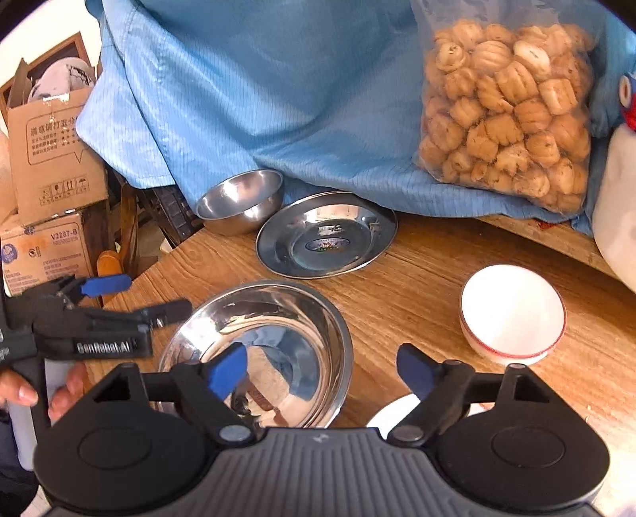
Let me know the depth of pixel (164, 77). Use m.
0.295
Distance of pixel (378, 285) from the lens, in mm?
282
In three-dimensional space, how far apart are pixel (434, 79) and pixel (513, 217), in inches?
5.4
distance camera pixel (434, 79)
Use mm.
197
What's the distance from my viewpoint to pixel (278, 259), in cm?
31.6
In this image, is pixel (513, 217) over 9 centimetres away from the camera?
yes
